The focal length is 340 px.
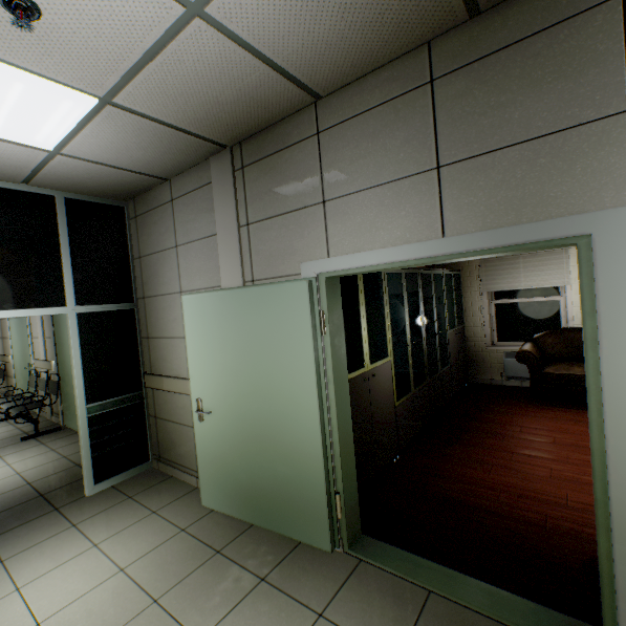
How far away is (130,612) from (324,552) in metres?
1.31

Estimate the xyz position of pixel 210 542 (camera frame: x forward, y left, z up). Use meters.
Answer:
(2.79, 0.84, -1.87)

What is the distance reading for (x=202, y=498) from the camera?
3.26 metres

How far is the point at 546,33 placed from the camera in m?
1.54

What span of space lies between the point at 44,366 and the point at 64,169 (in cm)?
517

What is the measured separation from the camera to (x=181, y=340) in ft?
12.0

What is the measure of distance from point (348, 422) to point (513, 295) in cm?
511

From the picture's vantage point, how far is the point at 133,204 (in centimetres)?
407

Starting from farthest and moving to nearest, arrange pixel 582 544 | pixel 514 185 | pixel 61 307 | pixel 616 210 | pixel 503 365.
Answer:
pixel 503 365 > pixel 61 307 > pixel 582 544 > pixel 514 185 > pixel 616 210

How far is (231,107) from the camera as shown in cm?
233

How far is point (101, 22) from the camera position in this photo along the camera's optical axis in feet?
5.16

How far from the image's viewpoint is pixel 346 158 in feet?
7.40

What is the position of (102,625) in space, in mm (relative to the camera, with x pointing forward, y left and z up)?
(2147, 1310, -1942)

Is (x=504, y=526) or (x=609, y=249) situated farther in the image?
(x=504, y=526)

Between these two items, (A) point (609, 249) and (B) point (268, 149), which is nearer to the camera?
(A) point (609, 249)

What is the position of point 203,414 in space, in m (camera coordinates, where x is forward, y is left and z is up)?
(3.16, 1.01, -0.94)

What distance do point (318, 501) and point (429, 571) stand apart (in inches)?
33.4

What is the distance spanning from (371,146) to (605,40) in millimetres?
1154

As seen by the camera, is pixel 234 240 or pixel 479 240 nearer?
pixel 479 240

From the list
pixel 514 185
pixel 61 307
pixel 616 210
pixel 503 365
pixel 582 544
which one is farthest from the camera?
pixel 503 365

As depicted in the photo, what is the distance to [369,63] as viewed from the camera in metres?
1.98

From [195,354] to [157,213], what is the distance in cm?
174

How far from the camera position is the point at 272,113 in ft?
8.02
